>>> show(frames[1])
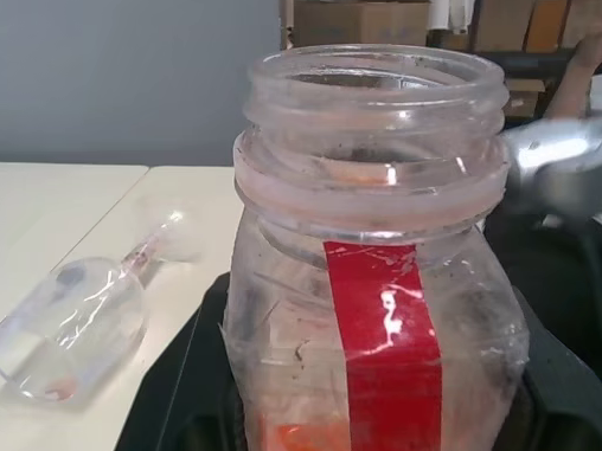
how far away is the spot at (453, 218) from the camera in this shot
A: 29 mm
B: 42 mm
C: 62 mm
C
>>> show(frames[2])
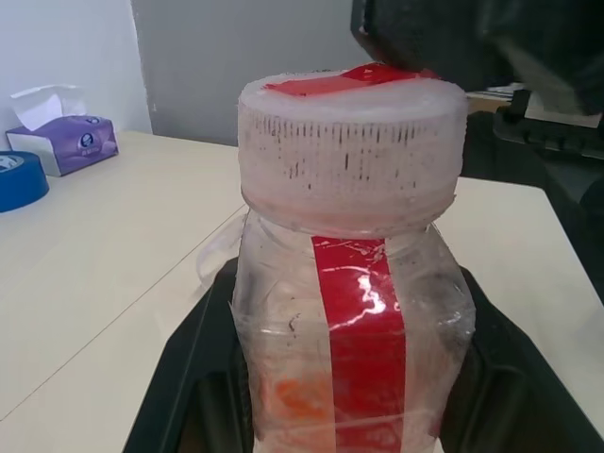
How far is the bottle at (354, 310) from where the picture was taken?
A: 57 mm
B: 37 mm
A
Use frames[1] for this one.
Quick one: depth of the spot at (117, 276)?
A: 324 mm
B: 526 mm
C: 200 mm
A
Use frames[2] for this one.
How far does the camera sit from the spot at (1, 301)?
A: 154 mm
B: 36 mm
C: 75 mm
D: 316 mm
D
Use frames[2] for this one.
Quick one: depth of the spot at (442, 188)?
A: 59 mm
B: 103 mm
A
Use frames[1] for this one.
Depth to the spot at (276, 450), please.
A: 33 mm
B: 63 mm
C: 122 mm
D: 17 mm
B
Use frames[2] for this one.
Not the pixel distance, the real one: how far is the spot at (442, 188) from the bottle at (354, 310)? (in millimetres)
24 mm
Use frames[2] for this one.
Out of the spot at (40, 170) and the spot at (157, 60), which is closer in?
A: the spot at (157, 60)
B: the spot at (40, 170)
B
